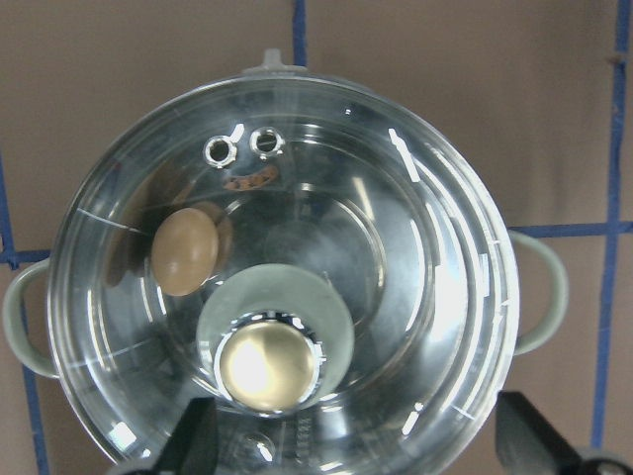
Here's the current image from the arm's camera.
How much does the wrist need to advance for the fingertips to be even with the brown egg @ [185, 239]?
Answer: 13.6 cm
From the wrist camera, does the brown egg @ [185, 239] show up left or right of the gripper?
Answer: Left
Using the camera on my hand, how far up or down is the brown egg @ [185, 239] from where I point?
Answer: 4.5 cm up
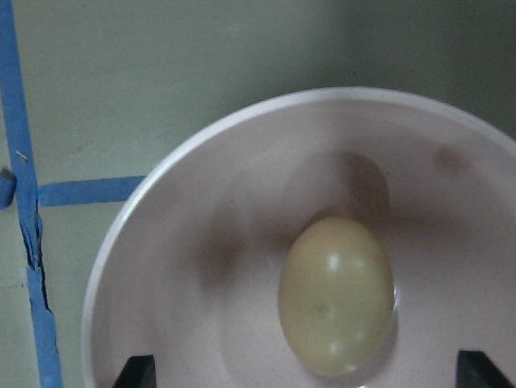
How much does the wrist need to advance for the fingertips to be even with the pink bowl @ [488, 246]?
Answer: 1.8 cm
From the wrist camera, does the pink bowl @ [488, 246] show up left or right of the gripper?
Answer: Right
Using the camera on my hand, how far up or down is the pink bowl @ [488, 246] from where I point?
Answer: 3.6 cm up
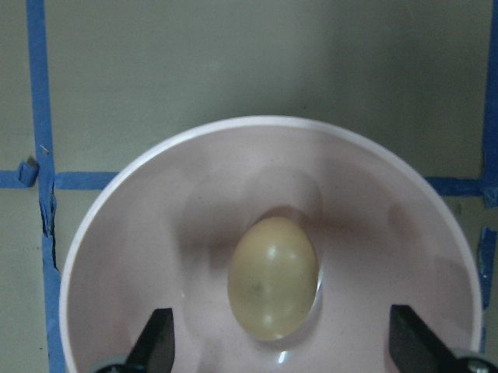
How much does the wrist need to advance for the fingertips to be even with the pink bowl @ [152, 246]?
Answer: 1.5 cm
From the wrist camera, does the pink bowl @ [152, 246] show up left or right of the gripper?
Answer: Left
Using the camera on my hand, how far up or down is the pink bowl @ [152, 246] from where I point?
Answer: 2.8 cm up
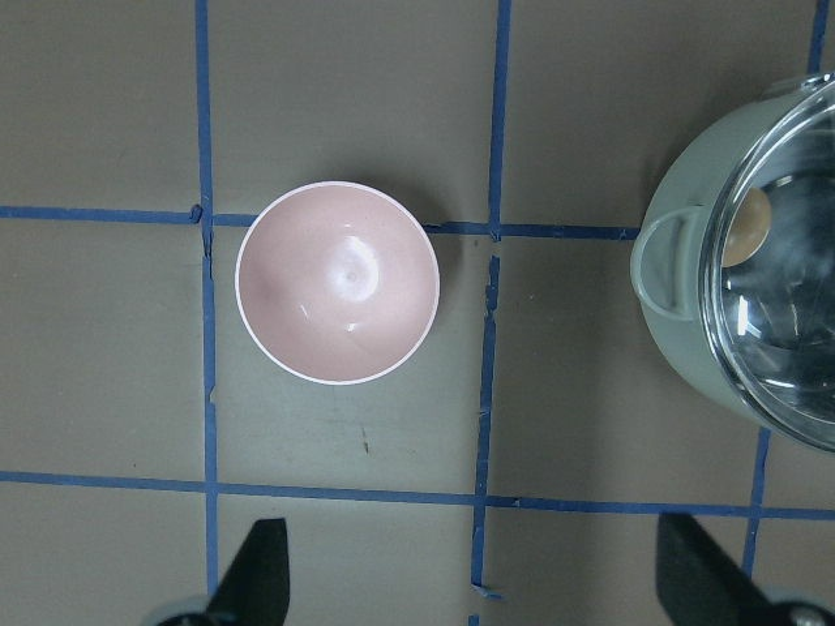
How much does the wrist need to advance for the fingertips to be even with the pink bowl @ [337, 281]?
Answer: 34.6 cm
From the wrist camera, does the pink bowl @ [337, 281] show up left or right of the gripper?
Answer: Left
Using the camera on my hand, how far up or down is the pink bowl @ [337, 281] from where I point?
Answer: 4.9 cm up
